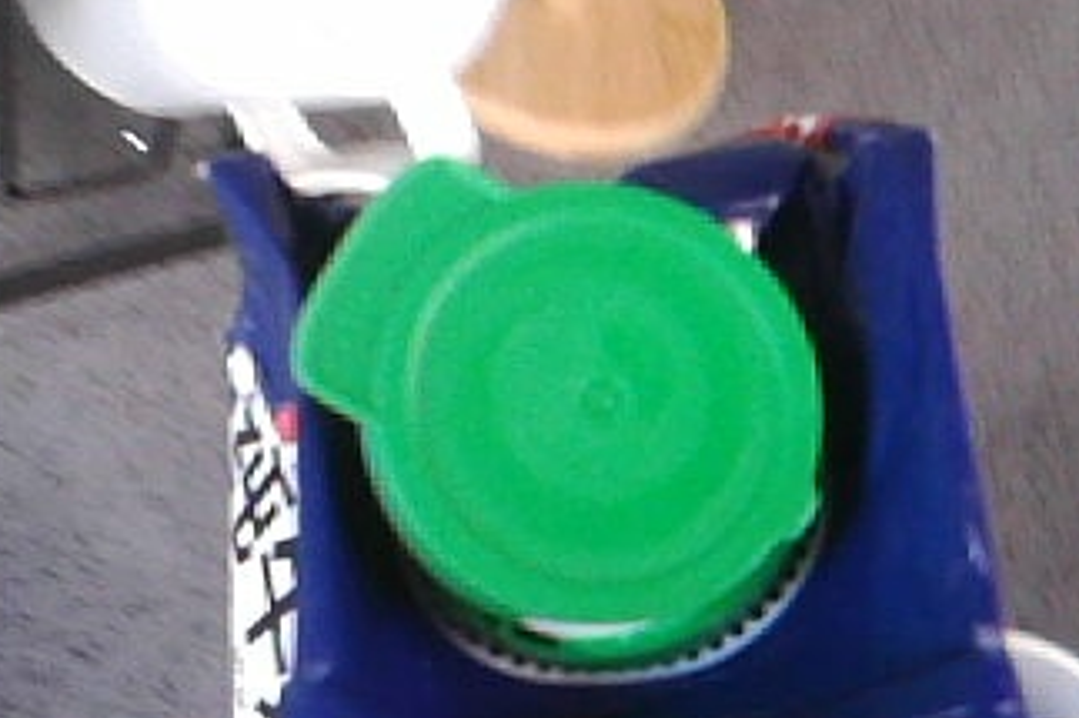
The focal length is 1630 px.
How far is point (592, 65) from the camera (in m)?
0.560
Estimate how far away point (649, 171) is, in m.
0.118
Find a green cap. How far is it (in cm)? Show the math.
Position in the image: (569, 365)
Edges: (384, 192), (763, 597)
Span in the image = sqrt((763 - 384)^2 + (597 - 192)^2) = 555 px
True span ≈ 3.5 cm
Distance from the camera = focal length * true span / span in the image = 1630 * 3.5 / 555 = 10.3 cm
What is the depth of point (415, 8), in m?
0.371
